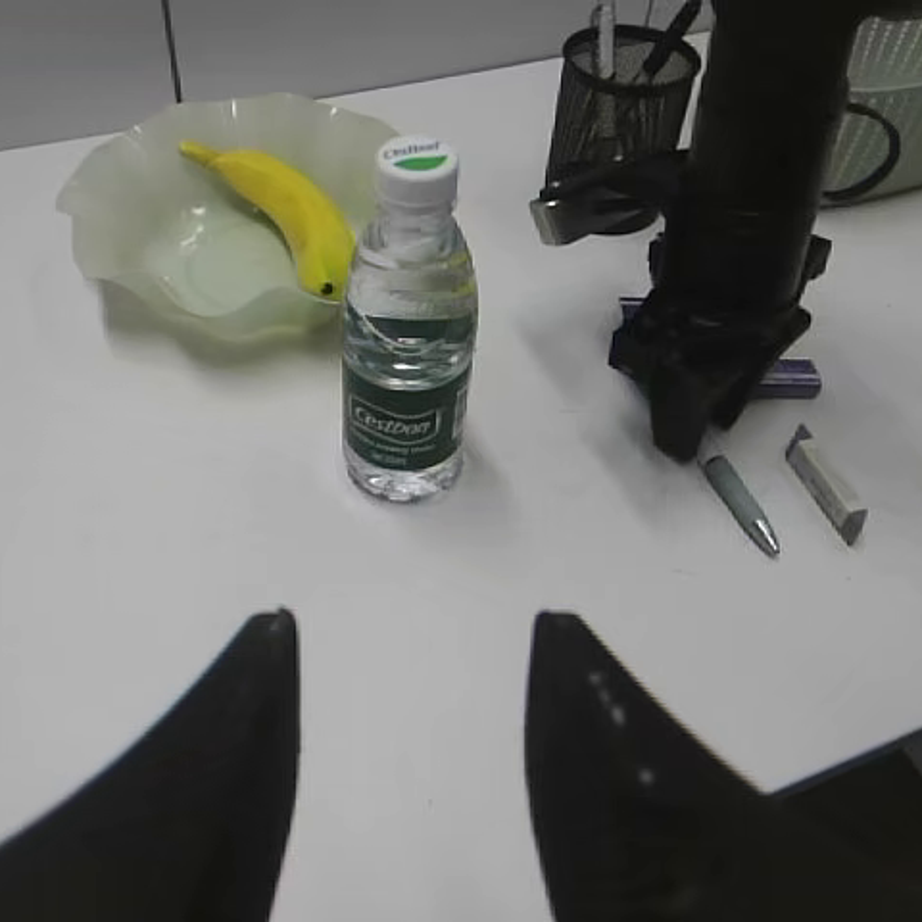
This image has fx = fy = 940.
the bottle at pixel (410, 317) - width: 5.4 centimeters
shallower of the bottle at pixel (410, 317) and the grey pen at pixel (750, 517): the bottle
